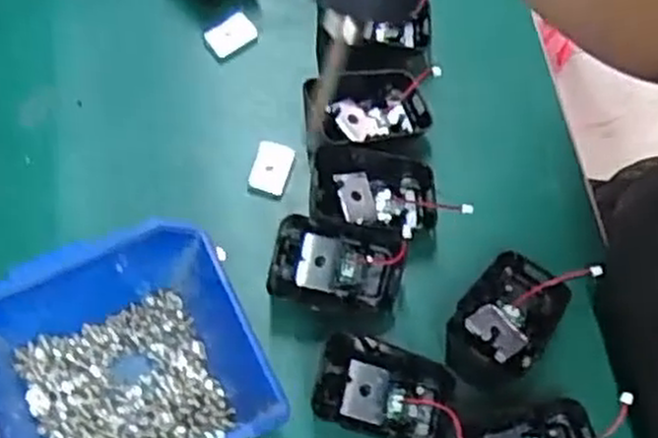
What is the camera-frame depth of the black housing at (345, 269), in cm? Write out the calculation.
Opposite edges: (272, 250), (402, 284)
Real size across the view ≈ 7.0 cm
Size in the image = √((402 - 272)² + (284 - 250)²) = 134 px
Focal length ≈ 790 px
Distance = focal length × real size / size in the image = 790 × 7.0 / 134 = 41.3 cm
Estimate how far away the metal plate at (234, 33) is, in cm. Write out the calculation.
Opposite edges: (209, 51), (253, 22)
Real size across the view ≈ 3.2 cm
Size in the image = √((253 - 209)² + (51 - 22)²) = 53 px
Distance = focal length × real size / size in the image = 790 × 3.2 / 53 = 47.7 cm
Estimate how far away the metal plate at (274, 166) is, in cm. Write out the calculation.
Opposite edges: (279, 143), (261, 195)
Real size across the view ≈ 3.2 cm
Size in the image = √((279 - 261)² + (195 - 143)²) = 55 px
Distance = focal length × real size / size in the image = 790 × 3.2 / 55 = 46.0 cm
